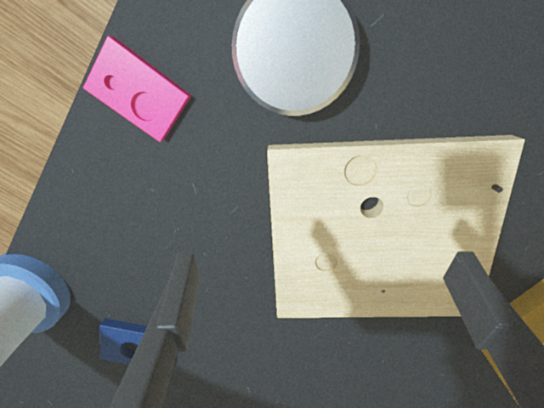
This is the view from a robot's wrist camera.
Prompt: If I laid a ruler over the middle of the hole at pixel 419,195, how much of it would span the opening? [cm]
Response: 2.0

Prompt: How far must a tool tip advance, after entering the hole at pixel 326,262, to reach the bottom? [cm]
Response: 0.4

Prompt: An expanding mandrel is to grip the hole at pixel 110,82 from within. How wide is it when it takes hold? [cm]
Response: 1.1

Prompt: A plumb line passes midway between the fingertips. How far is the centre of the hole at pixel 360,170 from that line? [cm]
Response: 4.4

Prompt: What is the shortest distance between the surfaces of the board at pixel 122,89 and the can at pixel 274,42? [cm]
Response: 4.5

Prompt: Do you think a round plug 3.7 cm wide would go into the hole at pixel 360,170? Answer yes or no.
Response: no

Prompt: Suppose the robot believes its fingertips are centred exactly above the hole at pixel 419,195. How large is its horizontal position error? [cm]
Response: 9.8

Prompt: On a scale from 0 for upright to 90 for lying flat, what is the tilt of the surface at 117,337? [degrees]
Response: 90

